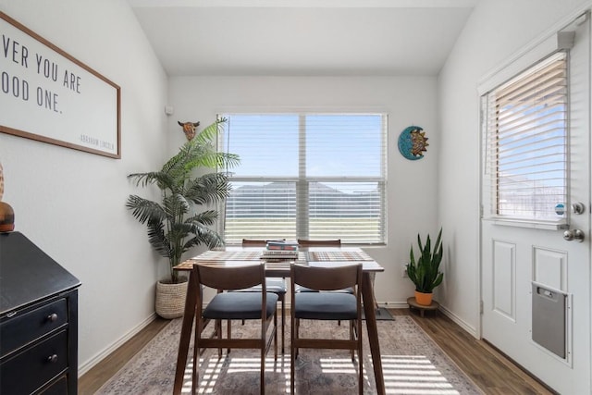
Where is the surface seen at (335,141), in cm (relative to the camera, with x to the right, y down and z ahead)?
(47, -67, 346)

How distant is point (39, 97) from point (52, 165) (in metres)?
0.40

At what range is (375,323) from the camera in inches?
69.5

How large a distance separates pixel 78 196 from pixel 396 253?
3072 millimetres

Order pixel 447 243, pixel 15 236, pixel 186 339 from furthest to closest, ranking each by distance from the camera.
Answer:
1. pixel 447 243
2. pixel 186 339
3. pixel 15 236

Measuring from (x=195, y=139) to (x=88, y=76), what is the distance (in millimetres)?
1110

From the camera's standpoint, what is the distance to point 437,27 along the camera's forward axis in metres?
2.86

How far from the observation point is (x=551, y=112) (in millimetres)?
1852

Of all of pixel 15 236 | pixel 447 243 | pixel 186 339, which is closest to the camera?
pixel 15 236

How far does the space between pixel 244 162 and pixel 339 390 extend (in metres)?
2.48

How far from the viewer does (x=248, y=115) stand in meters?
3.46

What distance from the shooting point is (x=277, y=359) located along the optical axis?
87.2 inches

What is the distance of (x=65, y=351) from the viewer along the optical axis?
4.08ft

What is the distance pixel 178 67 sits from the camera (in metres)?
3.30

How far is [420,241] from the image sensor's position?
3.19 m

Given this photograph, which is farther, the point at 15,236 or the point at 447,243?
the point at 447,243

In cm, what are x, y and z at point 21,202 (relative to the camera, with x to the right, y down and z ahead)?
(-155, 3, 164)

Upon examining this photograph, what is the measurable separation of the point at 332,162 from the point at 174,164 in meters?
1.75

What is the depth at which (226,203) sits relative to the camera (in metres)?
3.46

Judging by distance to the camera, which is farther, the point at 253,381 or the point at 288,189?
the point at 288,189

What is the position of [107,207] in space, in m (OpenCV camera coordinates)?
(-1.51, 0.08, 2.34)

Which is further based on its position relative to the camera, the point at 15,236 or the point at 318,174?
the point at 318,174

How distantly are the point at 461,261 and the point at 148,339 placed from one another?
3.00 m
